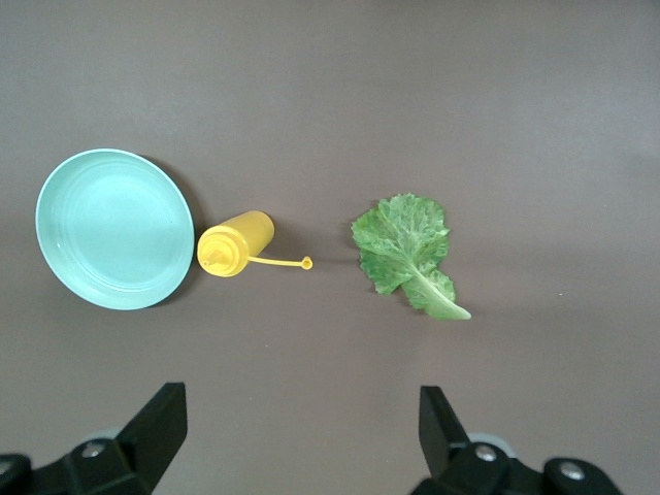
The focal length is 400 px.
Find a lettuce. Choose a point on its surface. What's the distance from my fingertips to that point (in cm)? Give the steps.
Where the fingertips would meet: at (306, 394), depth ≈ 16.4 cm
Lettuce: at (404, 253), depth ≈ 47.4 cm
Ahead = object depth − fingertip depth = 47.4 − 16.4 = 31.0 cm
Right of the fingertips ≈ 9.6 cm
Down from the fingertips ≈ -5.5 cm
Total distance = √(ahead² + right² + down²) = √(31.0² + 9.6² + (-5.5)²) = 32.9 cm
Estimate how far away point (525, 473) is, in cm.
10.3
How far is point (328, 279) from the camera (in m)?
0.508
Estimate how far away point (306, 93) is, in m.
0.462
